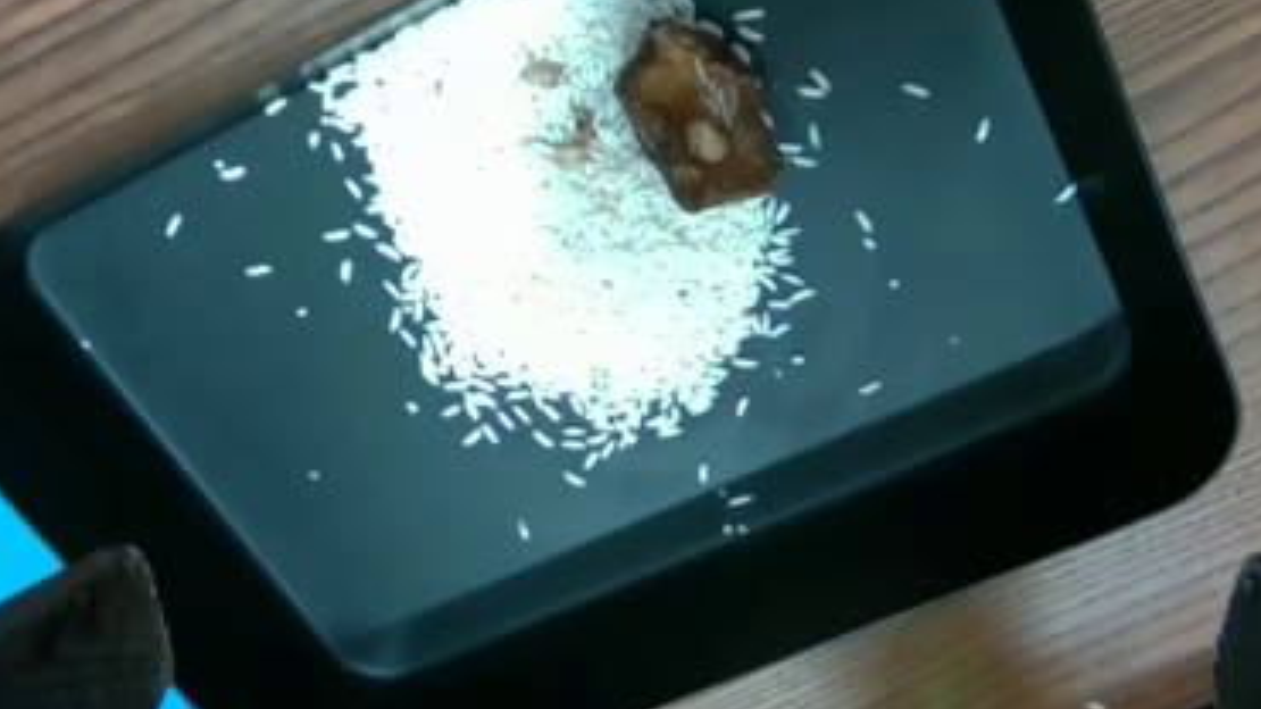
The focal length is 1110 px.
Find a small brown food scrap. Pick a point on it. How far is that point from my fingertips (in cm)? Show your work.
Where the fingertips would meet: at (683, 613), depth ≈ 9.5 cm
Small brown food scrap: at (690, 93), depth ≈ 24.4 cm
Forward = object depth - fingertip depth = 24.4 - 9.5 = 14.9 cm
Right of the fingertips ≈ 0.1 cm
Down from the fingertips ≈ -6.0 cm
Distance = √(forward² + right² + down²) = √(14.9² + 0.1² + (-6.0)²) = 16.1 cm
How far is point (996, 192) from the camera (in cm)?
27.6
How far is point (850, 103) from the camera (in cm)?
26.6
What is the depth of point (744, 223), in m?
0.276
